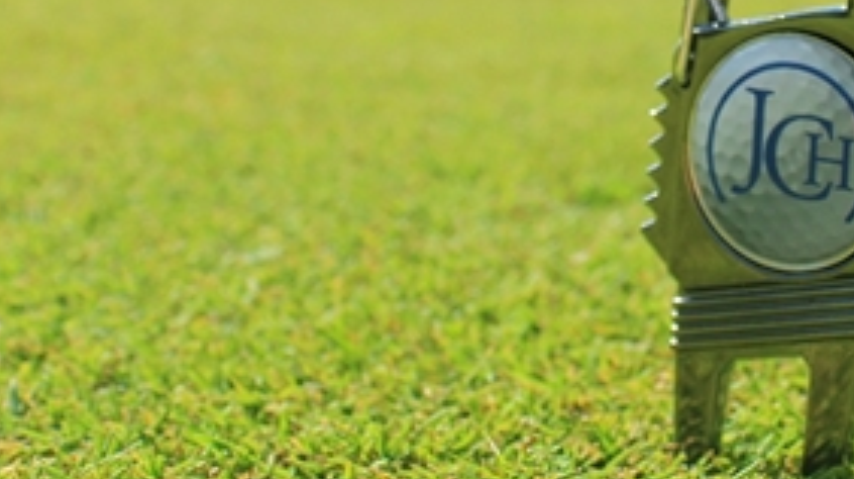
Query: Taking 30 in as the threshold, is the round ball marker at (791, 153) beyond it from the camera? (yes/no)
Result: No.
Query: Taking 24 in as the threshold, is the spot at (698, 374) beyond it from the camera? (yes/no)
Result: No.
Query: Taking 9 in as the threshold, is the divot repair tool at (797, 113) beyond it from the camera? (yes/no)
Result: Yes.
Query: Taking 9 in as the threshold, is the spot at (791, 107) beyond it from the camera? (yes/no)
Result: Yes.
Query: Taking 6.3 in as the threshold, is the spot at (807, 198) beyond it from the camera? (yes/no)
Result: Yes.
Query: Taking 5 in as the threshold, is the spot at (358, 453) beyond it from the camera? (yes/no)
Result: Yes.
